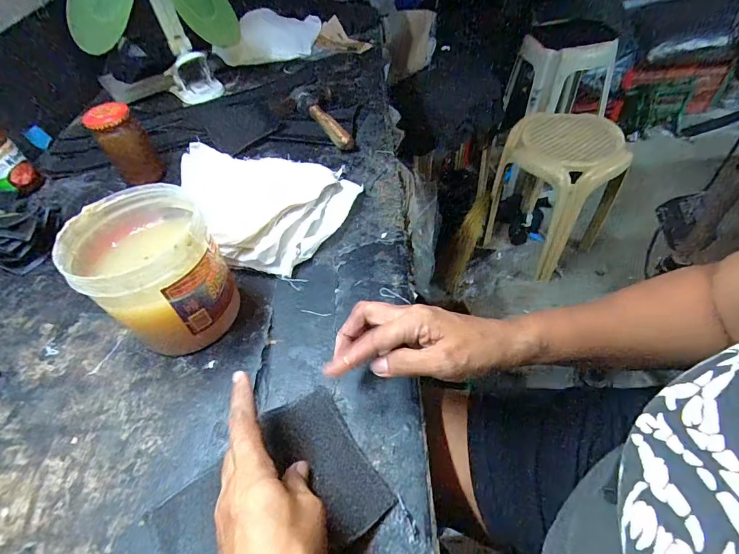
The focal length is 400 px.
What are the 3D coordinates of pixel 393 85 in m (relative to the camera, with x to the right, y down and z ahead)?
(0.077, -0.623, 1.288)

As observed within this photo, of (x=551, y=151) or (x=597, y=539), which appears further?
(x=551, y=151)

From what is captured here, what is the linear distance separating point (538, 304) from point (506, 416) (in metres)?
1.079

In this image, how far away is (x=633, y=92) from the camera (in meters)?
1.701

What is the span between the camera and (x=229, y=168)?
1.845 ft

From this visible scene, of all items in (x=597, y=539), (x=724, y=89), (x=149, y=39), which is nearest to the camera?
(x=597, y=539)

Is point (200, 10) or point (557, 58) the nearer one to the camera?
point (200, 10)

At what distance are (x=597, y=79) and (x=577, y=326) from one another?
1.617m

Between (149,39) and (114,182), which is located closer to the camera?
(114,182)

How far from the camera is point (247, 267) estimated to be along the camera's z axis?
453 millimetres

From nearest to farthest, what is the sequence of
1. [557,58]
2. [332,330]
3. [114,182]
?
[332,330]
[114,182]
[557,58]

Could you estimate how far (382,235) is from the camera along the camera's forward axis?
48.2 centimetres

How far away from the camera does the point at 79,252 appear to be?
351 mm

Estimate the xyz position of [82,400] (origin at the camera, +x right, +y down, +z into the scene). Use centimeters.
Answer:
(-27.5, 11.8, 37.9)

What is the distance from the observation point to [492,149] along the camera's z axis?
1.604 metres

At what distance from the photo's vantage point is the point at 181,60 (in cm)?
73.6

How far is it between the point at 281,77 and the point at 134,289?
0.640m

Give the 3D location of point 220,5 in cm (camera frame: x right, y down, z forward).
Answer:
(-23.9, -43.6, 63.6)

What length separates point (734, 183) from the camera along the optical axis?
1.895 feet

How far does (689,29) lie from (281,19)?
1.666 meters

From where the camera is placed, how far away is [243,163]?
1.830ft

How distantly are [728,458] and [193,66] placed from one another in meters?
0.915

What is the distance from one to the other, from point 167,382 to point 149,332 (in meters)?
0.054
